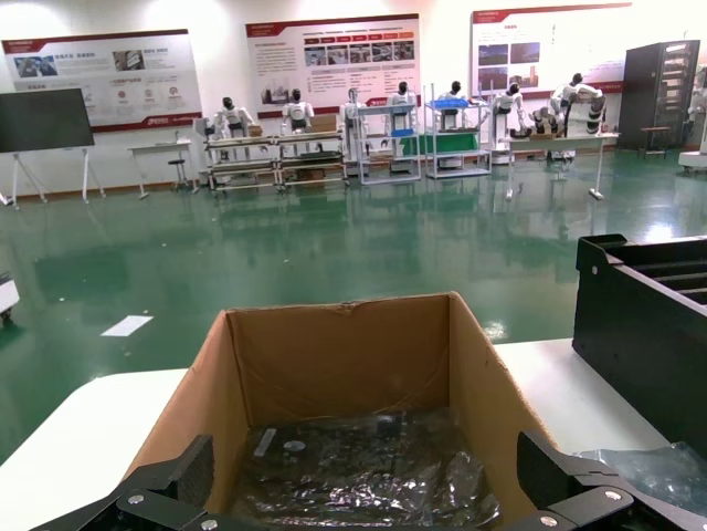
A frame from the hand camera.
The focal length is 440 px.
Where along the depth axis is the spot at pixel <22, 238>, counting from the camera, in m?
5.00

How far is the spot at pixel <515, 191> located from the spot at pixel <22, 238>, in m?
5.92

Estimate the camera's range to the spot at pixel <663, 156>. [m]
6.38

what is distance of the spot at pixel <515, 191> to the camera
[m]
5.39

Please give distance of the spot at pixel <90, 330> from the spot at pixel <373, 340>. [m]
2.90

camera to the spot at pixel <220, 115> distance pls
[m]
6.42

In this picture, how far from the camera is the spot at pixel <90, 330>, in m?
2.78

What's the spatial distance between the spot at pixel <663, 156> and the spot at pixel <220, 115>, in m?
6.62

